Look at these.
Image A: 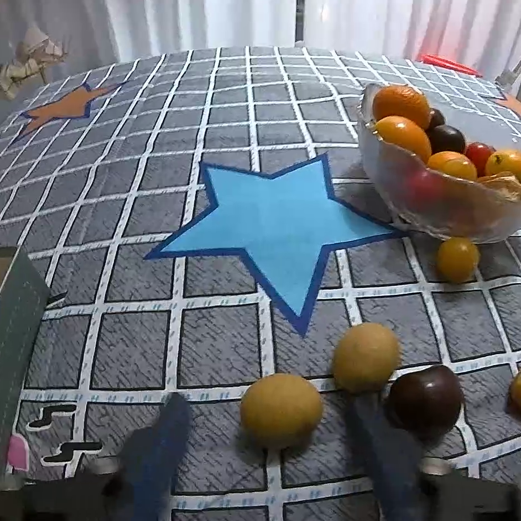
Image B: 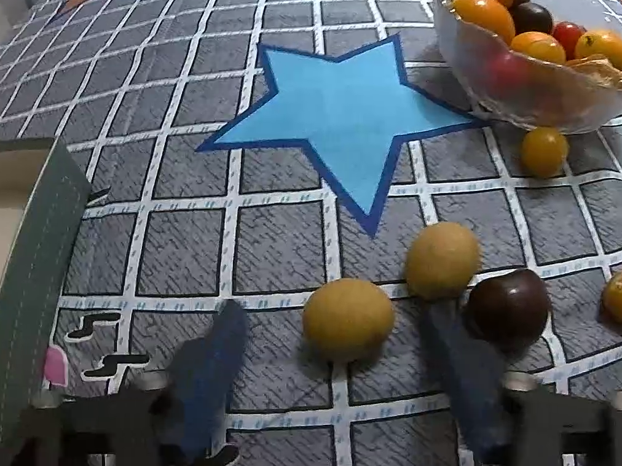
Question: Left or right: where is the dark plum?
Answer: right

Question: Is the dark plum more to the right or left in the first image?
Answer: right

